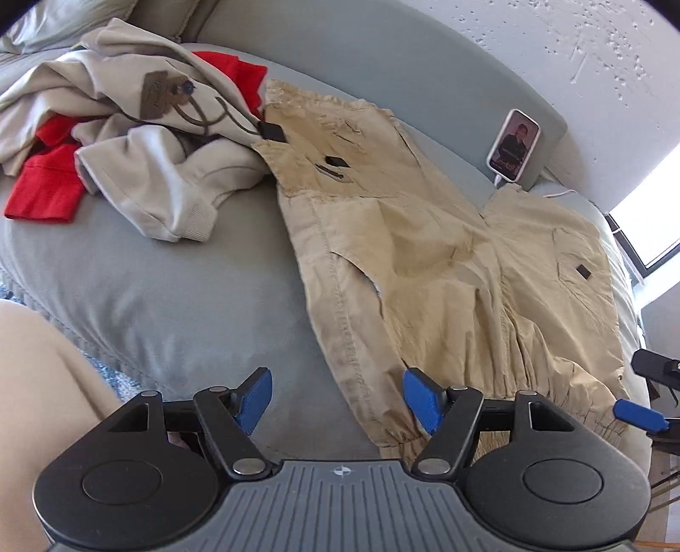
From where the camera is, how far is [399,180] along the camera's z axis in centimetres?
38.0

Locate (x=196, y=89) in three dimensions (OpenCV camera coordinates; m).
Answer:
(-0.126, -0.179, 0.208)

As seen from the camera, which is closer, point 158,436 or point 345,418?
point 158,436

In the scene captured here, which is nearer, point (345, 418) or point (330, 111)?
point (345, 418)

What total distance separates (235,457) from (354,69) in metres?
0.716

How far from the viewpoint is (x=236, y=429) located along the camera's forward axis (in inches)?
2.85

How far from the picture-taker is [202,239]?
19.7 centimetres

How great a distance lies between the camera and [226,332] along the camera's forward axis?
190 mm

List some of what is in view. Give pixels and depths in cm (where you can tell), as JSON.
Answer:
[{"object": "khaki shorts", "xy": [446, 272]}, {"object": "beige hoodie", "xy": [162, 140], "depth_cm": 18.9}, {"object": "grey couch", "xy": [179, 289], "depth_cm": 18.7}, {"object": "propped-up phone", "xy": [514, 145], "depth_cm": 56.1}, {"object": "red garment", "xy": [47, 187]}]

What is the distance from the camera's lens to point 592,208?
1.959 ft

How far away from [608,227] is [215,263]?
0.864 metres

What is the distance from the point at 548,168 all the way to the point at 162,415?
38.62 inches

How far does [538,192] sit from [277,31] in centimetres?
70.5

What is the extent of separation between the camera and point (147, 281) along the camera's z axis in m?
0.181

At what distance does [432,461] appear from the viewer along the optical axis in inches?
2.38

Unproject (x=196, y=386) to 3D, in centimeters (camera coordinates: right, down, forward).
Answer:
(-9.5, 5.8, 18.3)

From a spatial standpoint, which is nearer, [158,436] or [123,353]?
[158,436]

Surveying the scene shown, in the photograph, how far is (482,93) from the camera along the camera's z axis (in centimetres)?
53.2
